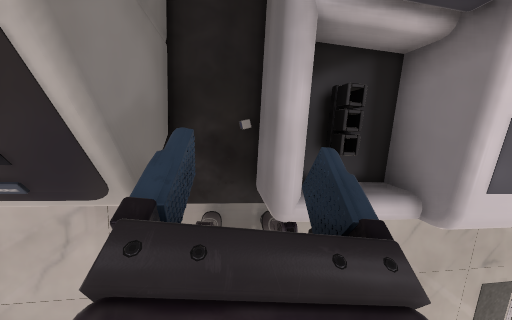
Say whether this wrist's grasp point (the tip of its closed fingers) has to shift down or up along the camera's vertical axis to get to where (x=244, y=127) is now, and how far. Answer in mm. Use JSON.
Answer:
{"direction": "up", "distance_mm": 47}

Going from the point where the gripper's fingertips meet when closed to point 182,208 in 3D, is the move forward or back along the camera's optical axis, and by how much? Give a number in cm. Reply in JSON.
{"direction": "back", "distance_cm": 2.1}

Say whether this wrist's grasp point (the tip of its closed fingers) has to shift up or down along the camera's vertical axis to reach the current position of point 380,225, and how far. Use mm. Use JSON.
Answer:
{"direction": "down", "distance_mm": 26}

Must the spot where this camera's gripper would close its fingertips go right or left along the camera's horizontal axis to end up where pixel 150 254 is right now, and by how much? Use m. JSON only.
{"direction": "left", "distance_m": 0.028}

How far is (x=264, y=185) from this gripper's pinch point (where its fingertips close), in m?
0.140

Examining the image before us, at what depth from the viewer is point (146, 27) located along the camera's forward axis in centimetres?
20.4

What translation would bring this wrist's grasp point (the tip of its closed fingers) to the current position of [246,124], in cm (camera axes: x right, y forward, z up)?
(-1.3, 15.7, 5.1)

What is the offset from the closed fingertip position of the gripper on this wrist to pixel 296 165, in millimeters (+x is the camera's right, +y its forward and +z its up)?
(44, 84, -5)

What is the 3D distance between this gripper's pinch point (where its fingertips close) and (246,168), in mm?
215

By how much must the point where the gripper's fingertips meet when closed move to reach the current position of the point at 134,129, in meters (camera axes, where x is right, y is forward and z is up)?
(-0.109, 0.052, 0.028)

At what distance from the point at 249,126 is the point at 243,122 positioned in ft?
0.033

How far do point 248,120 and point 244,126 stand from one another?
0.033ft

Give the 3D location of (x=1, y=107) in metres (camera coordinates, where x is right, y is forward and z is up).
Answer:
(-0.141, 0.113, 0.029)

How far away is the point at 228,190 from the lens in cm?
34.6

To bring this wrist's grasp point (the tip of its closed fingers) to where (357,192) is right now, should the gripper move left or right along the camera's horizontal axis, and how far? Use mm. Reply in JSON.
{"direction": "right", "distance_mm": 50}

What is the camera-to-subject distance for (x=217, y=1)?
11.70 inches

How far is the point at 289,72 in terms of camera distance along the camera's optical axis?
0.660 feet

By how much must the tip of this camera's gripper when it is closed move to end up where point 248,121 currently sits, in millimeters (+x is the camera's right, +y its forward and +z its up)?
(-10, 157, 56)

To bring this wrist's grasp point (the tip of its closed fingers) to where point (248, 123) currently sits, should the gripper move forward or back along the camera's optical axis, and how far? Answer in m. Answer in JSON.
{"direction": "forward", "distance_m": 0.157}
